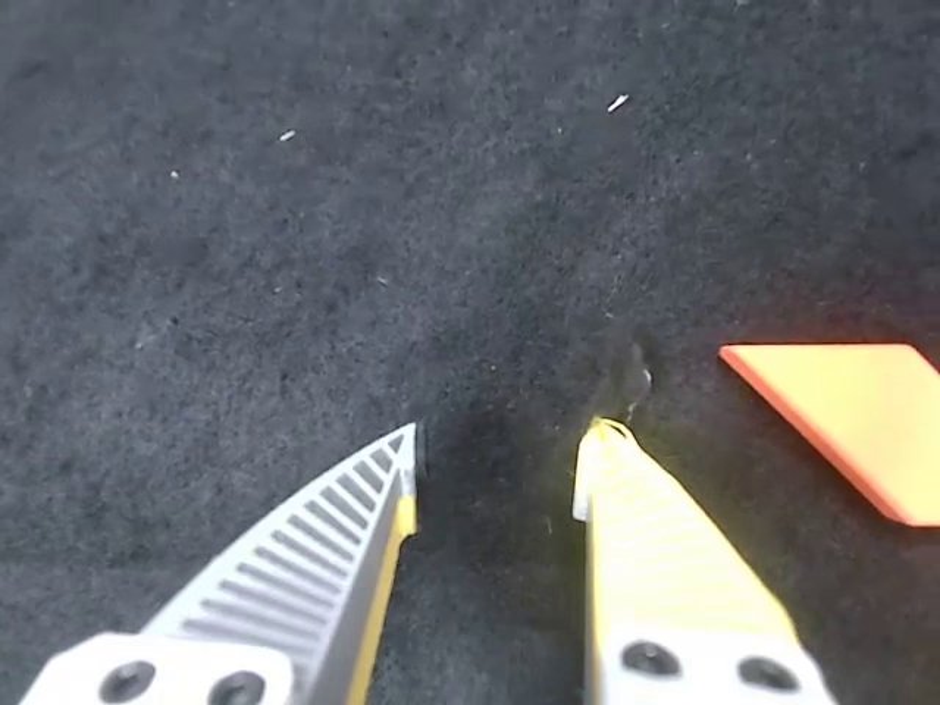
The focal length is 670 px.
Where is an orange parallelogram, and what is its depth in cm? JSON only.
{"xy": [858, 419], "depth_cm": 13.0}
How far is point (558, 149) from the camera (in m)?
0.133
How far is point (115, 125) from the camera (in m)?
0.135
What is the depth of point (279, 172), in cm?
13.5
